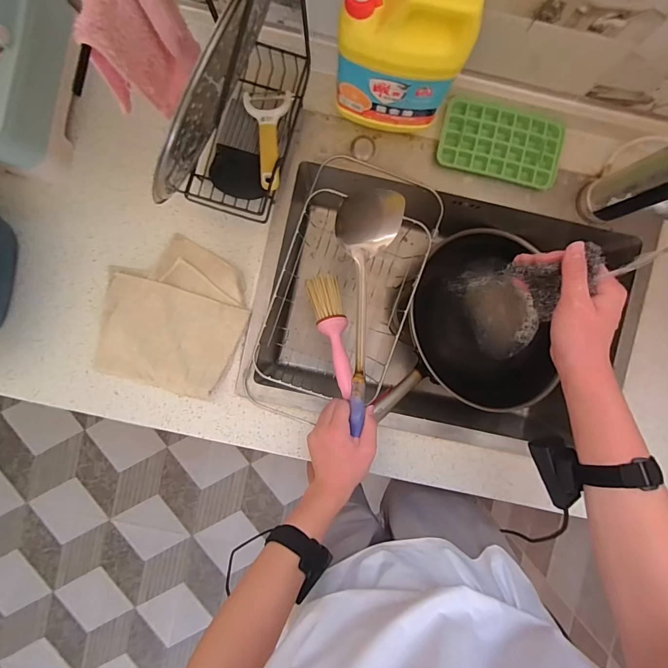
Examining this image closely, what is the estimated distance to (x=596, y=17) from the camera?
423mm

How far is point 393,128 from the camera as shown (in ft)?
1.843

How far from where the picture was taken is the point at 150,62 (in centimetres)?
37.7

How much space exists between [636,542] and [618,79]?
54.4 cm

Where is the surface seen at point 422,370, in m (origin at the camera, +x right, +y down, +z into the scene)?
(0.149, 0.061, 0.655)

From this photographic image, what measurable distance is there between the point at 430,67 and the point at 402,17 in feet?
0.190

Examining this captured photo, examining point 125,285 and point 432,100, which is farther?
point 125,285

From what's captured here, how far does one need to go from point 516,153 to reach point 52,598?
200.2 centimetres

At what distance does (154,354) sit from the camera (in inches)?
22.88

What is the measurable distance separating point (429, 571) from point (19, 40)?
782 mm

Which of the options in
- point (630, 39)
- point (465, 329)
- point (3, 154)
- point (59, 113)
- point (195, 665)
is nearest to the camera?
point (195, 665)

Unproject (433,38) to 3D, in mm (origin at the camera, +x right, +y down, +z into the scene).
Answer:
(103, -308, 406)

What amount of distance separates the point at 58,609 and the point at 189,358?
154.5 centimetres

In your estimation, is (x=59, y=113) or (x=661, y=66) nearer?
(x=661, y=66)

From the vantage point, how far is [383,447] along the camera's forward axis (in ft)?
1.997

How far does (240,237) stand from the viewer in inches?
23.42

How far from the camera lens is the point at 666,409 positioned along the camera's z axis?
618 mm

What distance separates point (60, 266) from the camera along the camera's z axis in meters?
0.587

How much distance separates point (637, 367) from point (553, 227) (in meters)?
0.307

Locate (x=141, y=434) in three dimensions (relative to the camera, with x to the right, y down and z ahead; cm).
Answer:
(-68.1, 35.4, 137.8)

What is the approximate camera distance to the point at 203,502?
55.37 inches

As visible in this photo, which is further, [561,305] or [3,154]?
[3,154]

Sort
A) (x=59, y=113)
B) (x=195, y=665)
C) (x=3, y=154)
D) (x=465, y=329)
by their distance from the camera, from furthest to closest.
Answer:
(x=465, y=329) > (x=59, y=113) > (x=3, y=154) > (x=195, y=665)
